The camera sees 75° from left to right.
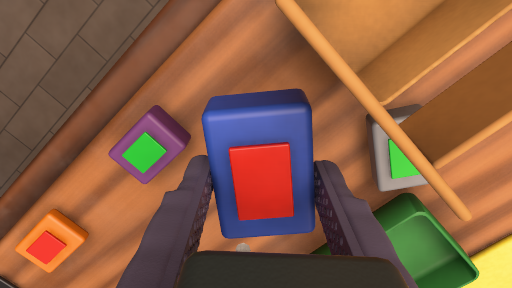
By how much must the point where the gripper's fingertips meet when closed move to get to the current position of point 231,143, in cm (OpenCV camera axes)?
(-1.4, -1.5, -2.8)

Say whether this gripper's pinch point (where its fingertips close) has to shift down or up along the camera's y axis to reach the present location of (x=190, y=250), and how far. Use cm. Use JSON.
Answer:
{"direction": "down", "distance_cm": 1.9}

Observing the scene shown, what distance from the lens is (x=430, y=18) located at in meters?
0.235

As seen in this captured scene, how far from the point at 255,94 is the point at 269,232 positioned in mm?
65

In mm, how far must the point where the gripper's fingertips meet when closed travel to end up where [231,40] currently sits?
140

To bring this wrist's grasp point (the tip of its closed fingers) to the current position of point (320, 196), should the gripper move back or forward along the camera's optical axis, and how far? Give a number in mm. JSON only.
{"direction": "back", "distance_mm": 21}

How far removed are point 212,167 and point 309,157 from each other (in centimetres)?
4.2

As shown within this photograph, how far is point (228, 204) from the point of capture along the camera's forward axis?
153 millimetres

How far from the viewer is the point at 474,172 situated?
304mm

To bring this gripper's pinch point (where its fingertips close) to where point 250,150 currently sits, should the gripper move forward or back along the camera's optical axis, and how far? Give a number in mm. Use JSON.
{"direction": "back", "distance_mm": 31}

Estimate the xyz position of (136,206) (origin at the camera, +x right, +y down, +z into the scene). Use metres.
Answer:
(-0.120, 0.063, 0.338)

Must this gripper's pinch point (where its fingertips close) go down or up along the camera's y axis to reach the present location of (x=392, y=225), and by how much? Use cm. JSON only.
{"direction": "down", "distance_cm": 5.6}

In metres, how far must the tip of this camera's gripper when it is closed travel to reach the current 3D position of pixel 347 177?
0.166

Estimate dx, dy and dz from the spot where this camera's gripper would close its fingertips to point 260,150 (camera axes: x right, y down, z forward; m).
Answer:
(-0.002, -0.012, -0.031)

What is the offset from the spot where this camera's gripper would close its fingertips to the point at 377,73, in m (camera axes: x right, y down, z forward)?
(0.081, -0.064, 0.066)

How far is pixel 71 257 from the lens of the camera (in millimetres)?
371

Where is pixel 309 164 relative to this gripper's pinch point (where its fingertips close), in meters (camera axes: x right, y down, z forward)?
(0.019, -0.006, -0.023)

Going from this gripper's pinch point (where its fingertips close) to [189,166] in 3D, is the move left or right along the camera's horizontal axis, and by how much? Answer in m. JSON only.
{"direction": "left", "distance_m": 0.034}

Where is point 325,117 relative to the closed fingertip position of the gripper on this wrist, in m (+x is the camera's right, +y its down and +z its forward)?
(0.056, -0.037, 0.121)

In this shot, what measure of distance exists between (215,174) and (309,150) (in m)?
0.042
